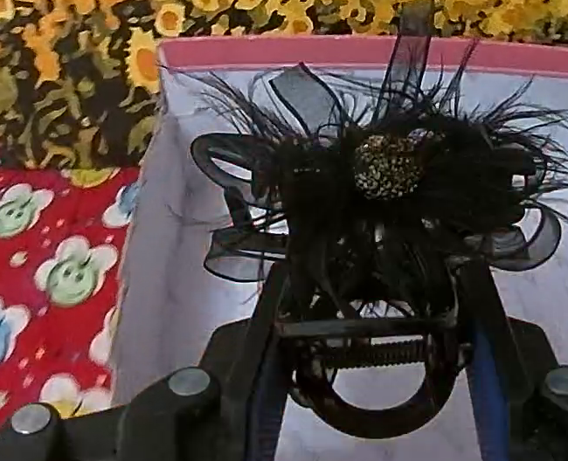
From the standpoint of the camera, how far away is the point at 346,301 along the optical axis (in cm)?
9.8

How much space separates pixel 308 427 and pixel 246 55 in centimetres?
14.5

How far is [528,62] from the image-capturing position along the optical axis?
0.665 ft

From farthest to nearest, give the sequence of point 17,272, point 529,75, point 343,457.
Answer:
1. point 17,272
2. point 529,75
3. point 343,457

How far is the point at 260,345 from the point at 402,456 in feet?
0.40

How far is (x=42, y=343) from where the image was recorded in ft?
0.70

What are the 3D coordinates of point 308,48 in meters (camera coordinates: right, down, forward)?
(0.008, -0.071, 0.202)

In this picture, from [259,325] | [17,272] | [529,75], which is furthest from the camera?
[17,272]

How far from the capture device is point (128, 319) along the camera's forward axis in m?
0.17

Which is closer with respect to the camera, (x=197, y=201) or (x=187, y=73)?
(x=187, y=73)

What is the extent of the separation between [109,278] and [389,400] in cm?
13.3

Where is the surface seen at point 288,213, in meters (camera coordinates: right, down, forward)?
(0.001, -0.003, 0.104)

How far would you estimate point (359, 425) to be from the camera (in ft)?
0.37

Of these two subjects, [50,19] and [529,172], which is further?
[50,19]

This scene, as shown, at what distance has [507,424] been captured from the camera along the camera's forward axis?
0.237ft

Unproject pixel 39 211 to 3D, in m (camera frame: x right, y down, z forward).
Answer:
(-0.130, -0.006, 0.264)

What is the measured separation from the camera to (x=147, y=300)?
19.7 centimetres

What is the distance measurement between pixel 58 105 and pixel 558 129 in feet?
0.84

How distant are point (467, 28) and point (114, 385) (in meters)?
0.21

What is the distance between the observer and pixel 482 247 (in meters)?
0.11

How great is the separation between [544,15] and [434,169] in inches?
7.15

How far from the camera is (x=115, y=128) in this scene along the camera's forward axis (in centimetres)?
26.7
